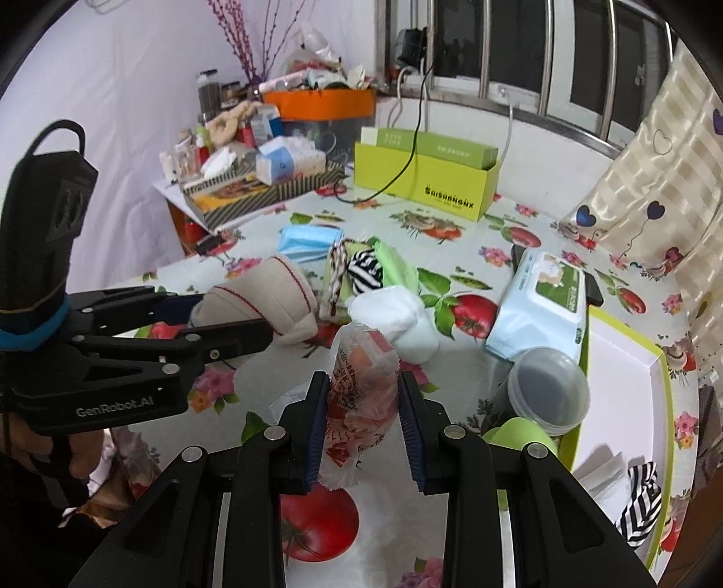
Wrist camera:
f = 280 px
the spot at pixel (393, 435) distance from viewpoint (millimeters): 196
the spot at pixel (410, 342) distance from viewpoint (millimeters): 222
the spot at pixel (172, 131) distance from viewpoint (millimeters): 702
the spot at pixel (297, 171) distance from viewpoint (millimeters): 536
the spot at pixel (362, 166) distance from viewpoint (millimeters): 511
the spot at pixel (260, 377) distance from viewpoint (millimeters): 230
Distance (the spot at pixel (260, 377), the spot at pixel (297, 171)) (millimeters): 472
